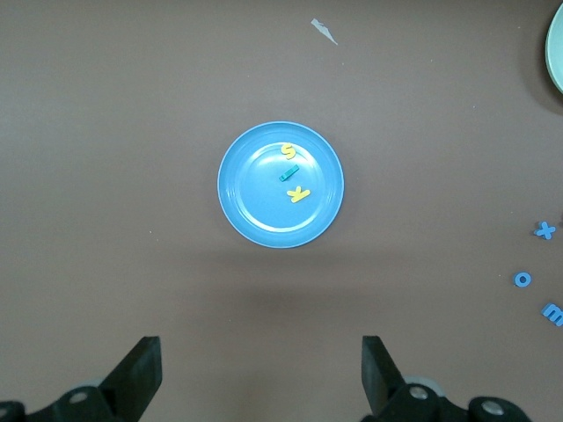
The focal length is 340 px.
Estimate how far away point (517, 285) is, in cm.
55.5
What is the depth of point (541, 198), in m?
0.541
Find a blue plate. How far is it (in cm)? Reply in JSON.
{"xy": [255, 198], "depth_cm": 55.2}
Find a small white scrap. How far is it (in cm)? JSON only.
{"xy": [323, 30], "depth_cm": 52.8}
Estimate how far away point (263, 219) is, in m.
0.555
